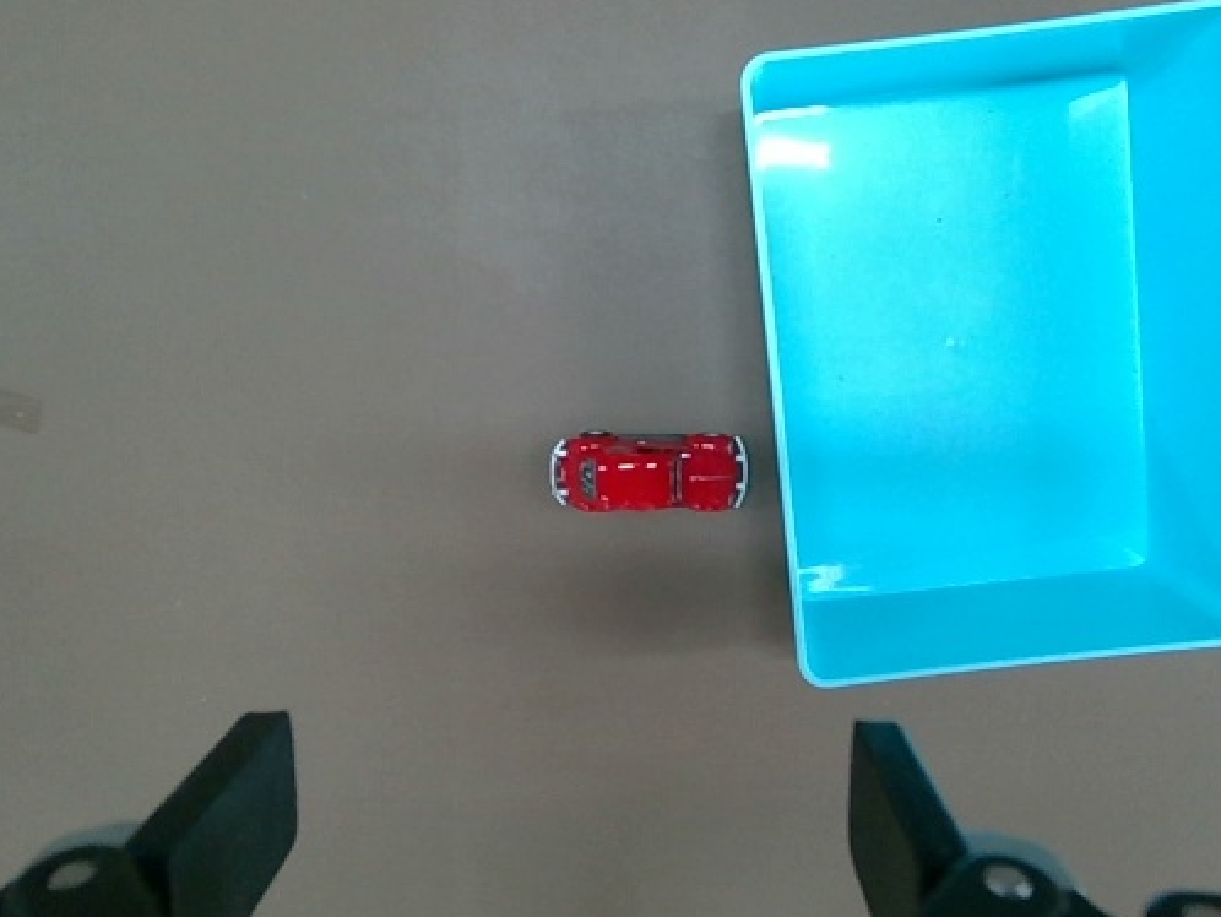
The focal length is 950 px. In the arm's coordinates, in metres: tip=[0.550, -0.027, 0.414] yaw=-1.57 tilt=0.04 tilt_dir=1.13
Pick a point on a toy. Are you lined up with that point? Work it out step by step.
Toy: pixel (650, 471)
Spot straight below the gripper: (645, 430)
Offset right in the image ~ 0.004 m
Offset up in the image ~ -0.018 m
Image right, in the arm's axes = (cos(yaw), sin(yaw)) = (cos(-1.57), sin(-1.57)) = (0.001, -1.000)
Image up, in the arm's axes = (-sin(yaw), cos(yaw)) = (1.000, 0.001)
Move = offset right * image right + offset up * image up = 0.004 * (0.001, -1.000) + (-0.018) * (1.000, 0.001) = (-0.018, -0.004) m
Goal = tip + move = (0.550, -0.027) + (-0.018, -0.004) = (0.532, -0.031) m
Length of the move = sqrt((-0.018)**2 + (-0.004)**2) = 0.018 m
Lined up (within 0.02 m)? 0.018 < 0.02, so yes
